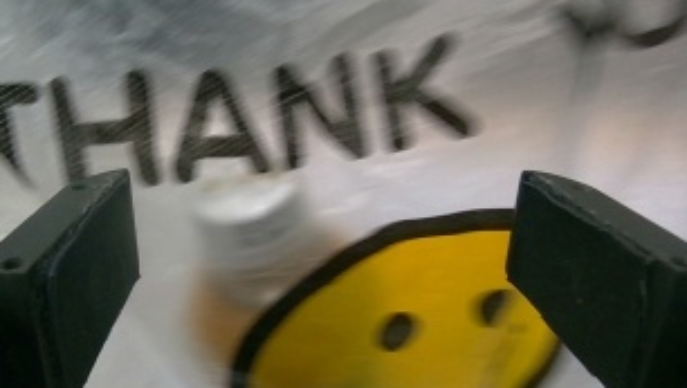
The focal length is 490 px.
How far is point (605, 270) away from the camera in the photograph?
0.081 meters

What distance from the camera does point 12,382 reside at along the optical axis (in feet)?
0.216

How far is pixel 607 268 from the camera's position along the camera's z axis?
0.266 feet

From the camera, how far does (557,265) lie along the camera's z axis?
0.093 metres

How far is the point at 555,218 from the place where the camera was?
9.2cm

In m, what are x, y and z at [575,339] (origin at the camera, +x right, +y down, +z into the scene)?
(0.040, 0.025, 0.089)

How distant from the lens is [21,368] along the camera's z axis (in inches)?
2.57

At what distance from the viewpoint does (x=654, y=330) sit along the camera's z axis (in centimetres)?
7.3

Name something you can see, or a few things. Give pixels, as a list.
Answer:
- white cap (252, 220)

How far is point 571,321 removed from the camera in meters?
0.090
